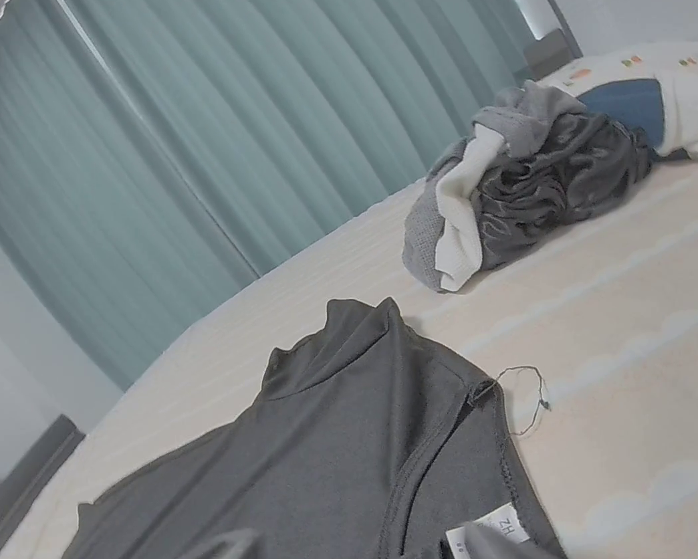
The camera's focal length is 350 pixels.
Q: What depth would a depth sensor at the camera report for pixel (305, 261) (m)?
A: 1.08 meters.
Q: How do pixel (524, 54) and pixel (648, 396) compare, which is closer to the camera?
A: Pixel (648, 396).
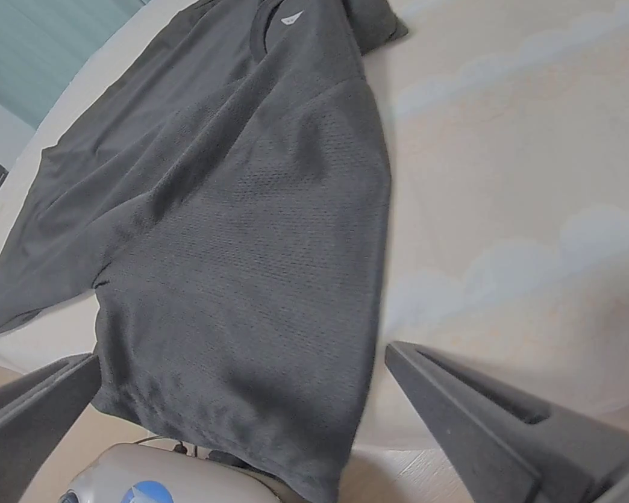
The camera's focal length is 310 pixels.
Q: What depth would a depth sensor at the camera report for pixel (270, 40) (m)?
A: 0.20 meters.
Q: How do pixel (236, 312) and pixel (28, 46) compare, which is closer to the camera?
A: Pixel (236, 312).
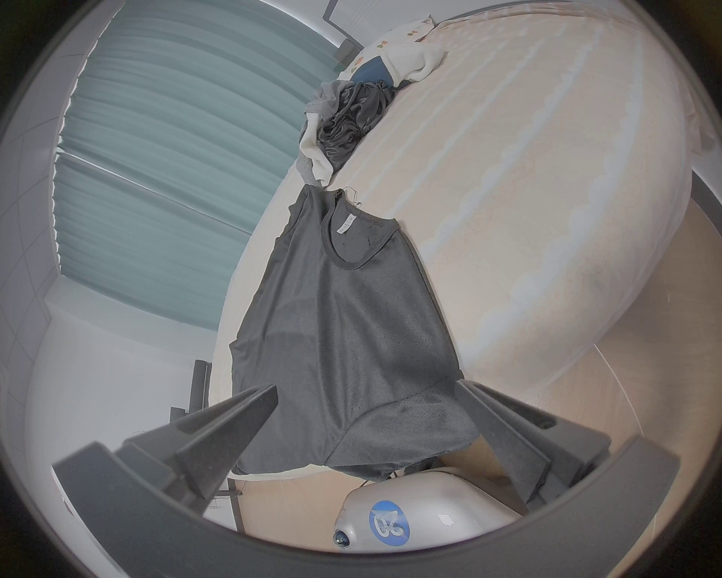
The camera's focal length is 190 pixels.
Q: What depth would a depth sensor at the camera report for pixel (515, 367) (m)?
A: 0.09 meters.
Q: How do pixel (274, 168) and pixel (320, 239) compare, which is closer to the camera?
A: Pixel (320, 239).
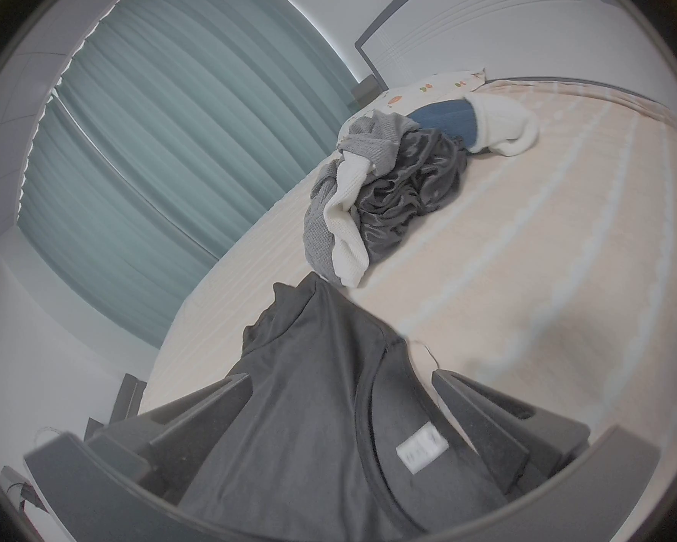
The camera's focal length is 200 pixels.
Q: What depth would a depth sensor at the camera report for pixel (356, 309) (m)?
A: 0.21 meters.
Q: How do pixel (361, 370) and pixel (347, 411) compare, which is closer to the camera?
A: Pixel (347, 411).
